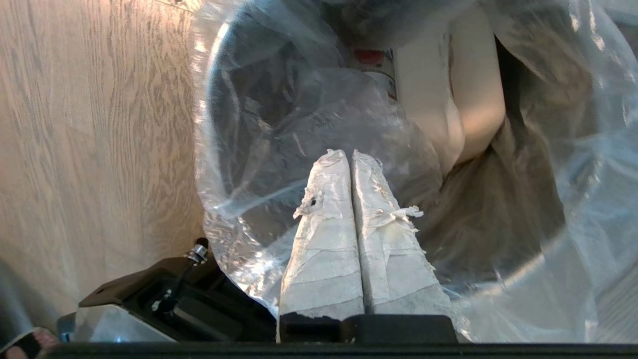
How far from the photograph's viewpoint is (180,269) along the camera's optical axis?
1.605ft

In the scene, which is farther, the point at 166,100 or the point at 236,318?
the point at 166,100

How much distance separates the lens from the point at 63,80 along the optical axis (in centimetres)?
65.3

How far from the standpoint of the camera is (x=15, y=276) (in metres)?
1.14

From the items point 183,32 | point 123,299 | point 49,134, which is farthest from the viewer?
point 49,134

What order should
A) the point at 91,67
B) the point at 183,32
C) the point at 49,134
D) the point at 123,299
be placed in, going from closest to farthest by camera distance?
the point at 123,299
the point at 183,32
the point at 91,67
the point at 49,134

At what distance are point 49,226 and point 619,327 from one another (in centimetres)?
126.5

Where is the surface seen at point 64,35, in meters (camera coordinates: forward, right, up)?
(0.606, -0.486, 0.277)

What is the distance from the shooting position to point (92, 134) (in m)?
0.68

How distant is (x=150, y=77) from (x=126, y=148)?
0.18 metres

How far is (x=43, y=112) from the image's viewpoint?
2.344 ft

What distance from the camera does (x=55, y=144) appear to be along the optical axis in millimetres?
743

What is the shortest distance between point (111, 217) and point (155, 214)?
15.4 cm

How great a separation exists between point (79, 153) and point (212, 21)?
754mm

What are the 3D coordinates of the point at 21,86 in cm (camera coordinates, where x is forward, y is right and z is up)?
(70.6, -66.0, 21.0)

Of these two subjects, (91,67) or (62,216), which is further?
(62,216)

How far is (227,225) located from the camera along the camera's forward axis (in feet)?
0.56

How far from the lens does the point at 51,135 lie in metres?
0.74

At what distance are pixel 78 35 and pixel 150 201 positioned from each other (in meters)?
0.34

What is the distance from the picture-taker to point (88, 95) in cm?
64.3

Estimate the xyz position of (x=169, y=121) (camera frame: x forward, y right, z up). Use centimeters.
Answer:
(59.4, -27.8, 11.1)

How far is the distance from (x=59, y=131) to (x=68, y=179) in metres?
0.13
